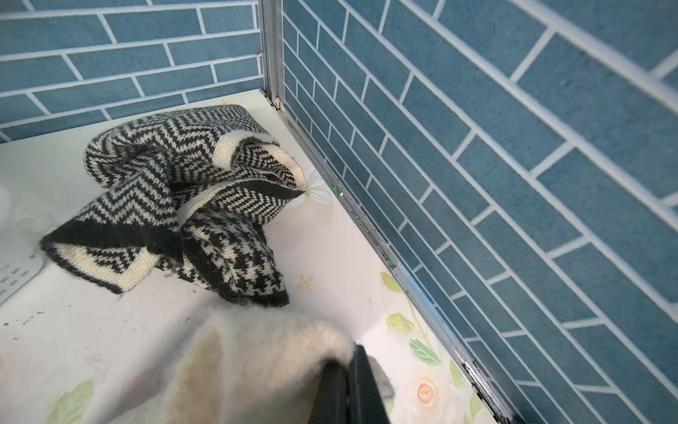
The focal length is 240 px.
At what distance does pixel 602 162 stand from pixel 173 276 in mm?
440

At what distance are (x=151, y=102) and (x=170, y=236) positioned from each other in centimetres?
36.1

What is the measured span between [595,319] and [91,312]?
0.520 metres

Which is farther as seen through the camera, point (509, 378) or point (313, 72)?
point (313, 72)

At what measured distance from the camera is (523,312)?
0.881ft

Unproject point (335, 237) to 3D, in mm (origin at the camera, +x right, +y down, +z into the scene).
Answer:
(-7, 30, 386)

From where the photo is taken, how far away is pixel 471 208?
0.269 m

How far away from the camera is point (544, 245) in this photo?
220mm

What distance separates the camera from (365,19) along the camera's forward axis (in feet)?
0.943

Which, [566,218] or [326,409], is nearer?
[326,409]

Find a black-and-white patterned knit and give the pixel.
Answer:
(176, 190)

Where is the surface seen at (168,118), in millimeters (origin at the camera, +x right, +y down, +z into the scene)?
(-168, -90, 231)

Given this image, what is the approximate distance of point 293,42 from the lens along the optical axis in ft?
1.411

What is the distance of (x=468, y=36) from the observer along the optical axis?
20.5cm

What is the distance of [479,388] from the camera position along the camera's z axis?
0.359m

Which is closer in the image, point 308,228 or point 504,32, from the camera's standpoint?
point 504,32

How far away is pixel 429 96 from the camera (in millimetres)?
257

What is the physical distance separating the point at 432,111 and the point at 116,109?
0.509m
